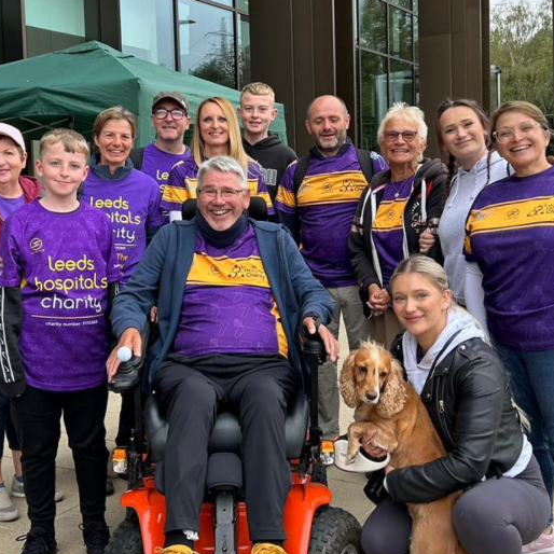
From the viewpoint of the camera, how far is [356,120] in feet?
51.3

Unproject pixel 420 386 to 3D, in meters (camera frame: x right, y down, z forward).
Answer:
(0.54, 0.41, 2.98)

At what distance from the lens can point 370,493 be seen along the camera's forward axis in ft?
10.2

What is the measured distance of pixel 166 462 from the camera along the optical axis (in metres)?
2.78

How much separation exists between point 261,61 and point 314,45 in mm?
860

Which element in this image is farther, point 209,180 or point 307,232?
point 307,232

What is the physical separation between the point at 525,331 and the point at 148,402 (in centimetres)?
150

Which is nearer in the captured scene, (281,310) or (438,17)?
(281,310)

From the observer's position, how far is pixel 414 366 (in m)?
3.01

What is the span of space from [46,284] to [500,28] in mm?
59691

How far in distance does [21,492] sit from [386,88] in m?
16.7

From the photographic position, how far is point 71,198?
11.5 feet

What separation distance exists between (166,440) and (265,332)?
64 cm

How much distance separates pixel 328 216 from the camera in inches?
174

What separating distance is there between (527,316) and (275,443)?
1.12m

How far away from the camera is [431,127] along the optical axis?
15.4 metres

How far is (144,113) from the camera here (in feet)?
21.5

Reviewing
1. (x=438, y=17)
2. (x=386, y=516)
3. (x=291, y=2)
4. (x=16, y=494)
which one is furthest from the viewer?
(x=438, y=17)

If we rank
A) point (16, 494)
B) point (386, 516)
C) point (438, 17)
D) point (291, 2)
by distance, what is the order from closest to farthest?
1. point (386, 516)
2. point (16, 494)
3. point (291, 2)
4. point (438, 17)

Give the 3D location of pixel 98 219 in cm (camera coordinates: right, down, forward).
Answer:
(-79, -26, 355)

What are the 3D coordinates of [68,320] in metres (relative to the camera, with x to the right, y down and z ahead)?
(-0.88, 0.18, 3.38)

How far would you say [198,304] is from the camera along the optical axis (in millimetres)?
3313
